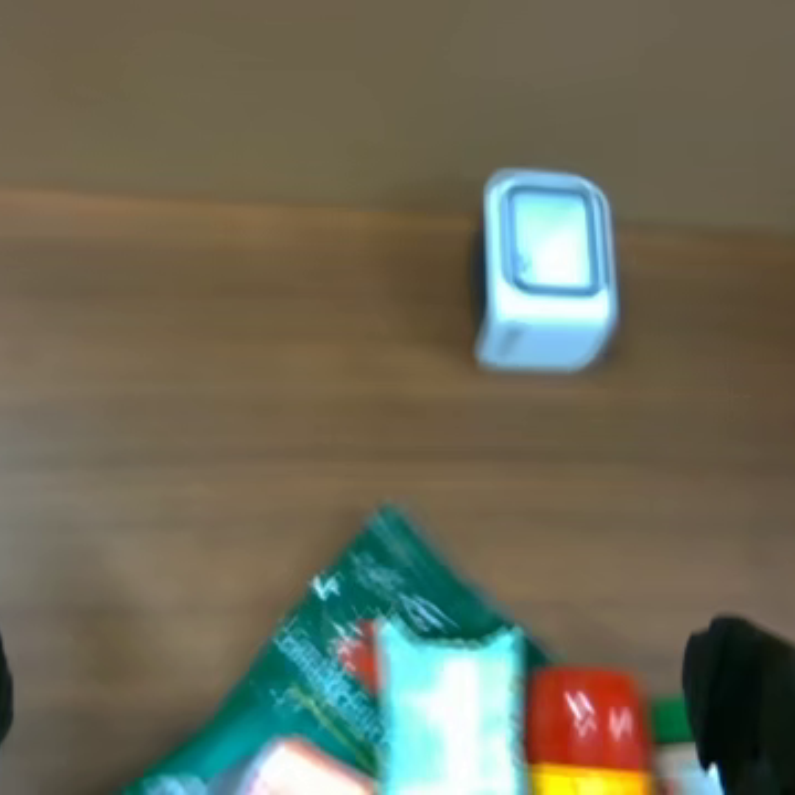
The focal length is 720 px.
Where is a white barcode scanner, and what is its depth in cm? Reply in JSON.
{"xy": [548, 255], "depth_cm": 50.1}
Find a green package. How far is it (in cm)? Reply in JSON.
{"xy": [299, 696], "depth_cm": 38.6}
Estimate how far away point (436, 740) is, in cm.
37.1
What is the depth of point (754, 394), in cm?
55.9
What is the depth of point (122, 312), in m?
0.517
